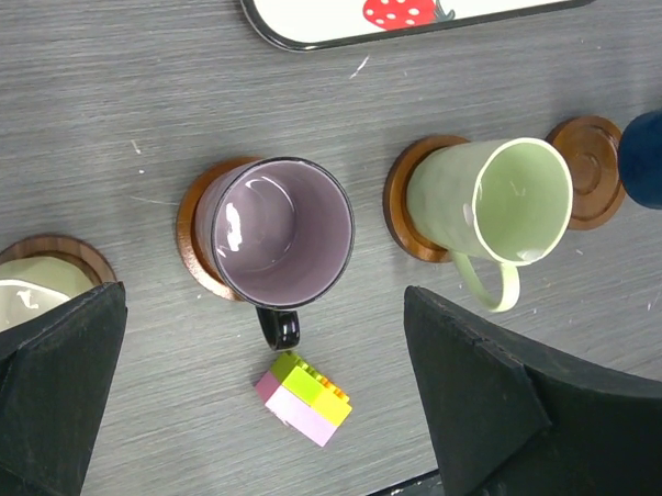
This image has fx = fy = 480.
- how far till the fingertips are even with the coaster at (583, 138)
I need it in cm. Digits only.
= 27.3
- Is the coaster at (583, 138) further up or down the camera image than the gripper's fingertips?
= up
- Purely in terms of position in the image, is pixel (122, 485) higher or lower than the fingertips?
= lower
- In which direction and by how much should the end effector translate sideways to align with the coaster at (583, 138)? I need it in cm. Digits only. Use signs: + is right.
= 29.8
